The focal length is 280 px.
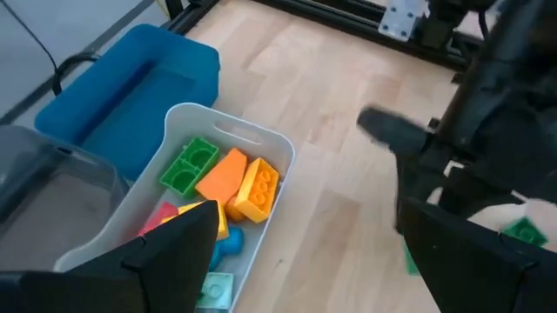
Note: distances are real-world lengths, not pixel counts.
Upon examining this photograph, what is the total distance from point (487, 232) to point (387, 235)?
0.26 metres

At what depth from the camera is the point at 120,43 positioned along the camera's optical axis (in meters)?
0.35

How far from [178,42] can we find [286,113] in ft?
0.55

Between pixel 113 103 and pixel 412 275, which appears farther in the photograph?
pixel 113 103

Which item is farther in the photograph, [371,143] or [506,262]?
[371,143]

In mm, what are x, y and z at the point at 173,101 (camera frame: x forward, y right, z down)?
(388, -148, -80)

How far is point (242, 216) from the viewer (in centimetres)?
30.1

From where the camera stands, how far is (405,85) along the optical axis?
1.399 ft

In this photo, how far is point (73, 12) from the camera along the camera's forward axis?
1718mm

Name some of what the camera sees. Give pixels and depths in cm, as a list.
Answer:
- green studded block (190,164): 30.1 cm
- white bin (261,139): 29.1 cm

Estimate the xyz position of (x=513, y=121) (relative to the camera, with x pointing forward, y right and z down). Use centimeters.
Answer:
(18.0, 15.1, -2.5)

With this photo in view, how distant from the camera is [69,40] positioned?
1611 millimetres

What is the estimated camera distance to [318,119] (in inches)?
15.31

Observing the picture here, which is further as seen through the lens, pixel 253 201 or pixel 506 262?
pixel 253 201

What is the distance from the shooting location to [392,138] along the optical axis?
7.84 inches

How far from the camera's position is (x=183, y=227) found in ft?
0.26

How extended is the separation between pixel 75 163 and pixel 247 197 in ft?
0.73

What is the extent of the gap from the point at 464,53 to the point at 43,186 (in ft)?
1.99
